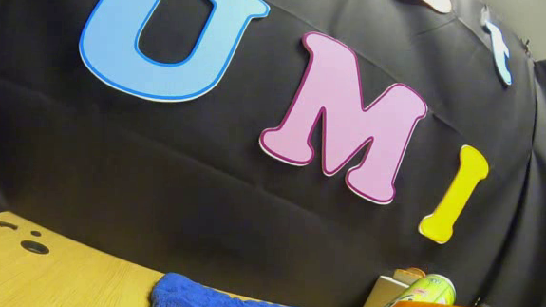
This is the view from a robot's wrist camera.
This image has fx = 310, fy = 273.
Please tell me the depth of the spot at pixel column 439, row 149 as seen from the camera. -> Its depth is about 69.2 cm.
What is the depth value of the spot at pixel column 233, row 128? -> Somewhere near 55.3 cm.
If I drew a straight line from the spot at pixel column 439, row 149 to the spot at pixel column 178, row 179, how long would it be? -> I get 62.4 cm.
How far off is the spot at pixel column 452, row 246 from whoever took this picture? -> I'd say 69.8 cm.
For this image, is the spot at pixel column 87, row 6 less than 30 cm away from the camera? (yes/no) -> No.
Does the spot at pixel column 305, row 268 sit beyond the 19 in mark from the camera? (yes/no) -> Yes.
